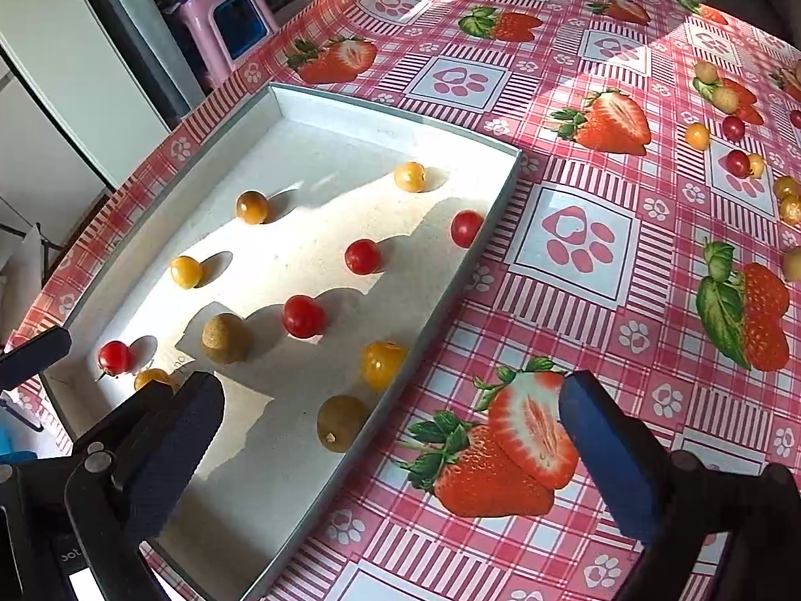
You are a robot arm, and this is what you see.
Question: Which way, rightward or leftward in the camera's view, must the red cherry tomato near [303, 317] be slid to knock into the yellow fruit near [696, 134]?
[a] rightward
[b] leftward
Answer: [a]

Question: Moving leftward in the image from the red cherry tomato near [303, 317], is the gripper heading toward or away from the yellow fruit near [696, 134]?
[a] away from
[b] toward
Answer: [a]

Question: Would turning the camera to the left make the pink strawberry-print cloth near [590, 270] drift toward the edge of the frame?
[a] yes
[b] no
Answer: [a]

